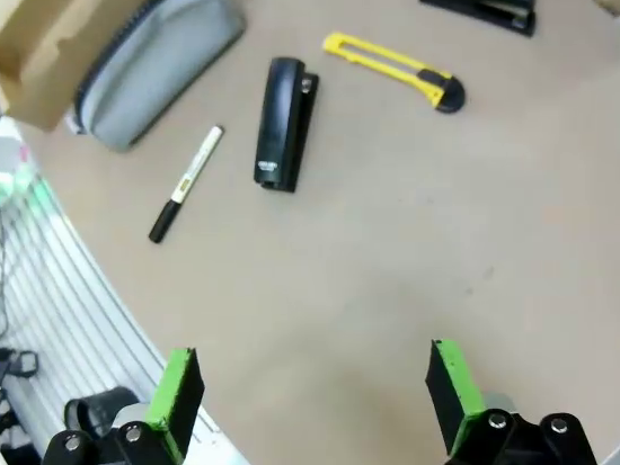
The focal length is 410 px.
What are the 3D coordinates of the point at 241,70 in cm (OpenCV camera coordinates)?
(-7.0, -17.2, 40.8)

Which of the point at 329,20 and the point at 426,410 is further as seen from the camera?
the point at 329,20

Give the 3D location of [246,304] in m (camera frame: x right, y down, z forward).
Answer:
(-0.059, 0.067, 0.375)

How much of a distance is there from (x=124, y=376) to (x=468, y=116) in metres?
0.58

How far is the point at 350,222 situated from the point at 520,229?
0.15m

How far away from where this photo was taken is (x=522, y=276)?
313 millimetres

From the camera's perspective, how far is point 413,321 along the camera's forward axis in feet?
1.09

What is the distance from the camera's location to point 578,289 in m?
0.30

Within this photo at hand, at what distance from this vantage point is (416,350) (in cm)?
32.9

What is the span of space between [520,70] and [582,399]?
30.2 centimetres

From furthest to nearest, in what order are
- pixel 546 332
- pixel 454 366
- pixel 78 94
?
pixel 78 94
pixel 546 332
pixel 454 366

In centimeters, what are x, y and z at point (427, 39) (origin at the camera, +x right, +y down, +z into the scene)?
(11.5, -18.7, 35.9)

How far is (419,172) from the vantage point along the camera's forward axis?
0.35 meters

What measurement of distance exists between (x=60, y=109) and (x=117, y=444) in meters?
0.53

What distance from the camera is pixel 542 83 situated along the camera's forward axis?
0.32m

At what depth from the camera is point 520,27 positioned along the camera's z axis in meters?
0.33

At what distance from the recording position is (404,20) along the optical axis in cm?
36.7

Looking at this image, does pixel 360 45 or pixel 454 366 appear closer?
pixel 454 366

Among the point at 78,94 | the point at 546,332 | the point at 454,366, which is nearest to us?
the point at 454,366

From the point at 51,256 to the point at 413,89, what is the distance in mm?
643

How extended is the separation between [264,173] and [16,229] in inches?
24.85

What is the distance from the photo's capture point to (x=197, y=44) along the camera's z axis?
1.257 feet

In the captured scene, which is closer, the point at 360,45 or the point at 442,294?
the point at 442,294
